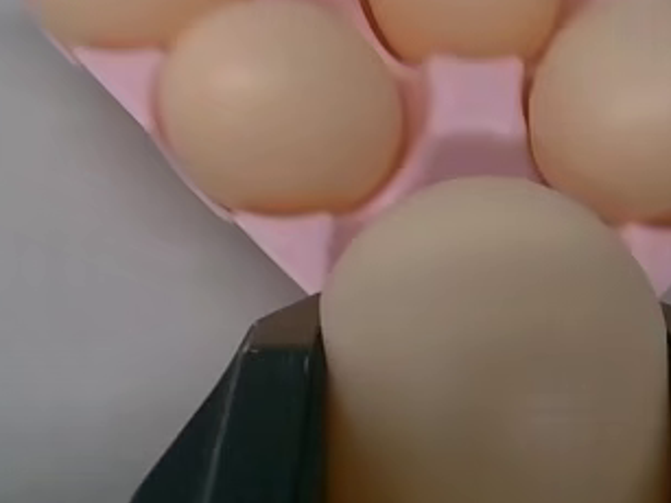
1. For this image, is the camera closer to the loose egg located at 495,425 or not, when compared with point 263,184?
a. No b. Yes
b
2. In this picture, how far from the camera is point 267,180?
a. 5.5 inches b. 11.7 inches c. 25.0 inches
a
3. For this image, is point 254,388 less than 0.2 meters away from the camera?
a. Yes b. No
a
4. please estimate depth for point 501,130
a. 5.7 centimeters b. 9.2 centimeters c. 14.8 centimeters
c
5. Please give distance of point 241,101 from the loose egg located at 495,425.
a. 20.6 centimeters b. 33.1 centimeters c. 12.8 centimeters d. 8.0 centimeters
d
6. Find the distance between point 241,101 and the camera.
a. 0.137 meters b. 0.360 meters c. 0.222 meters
a
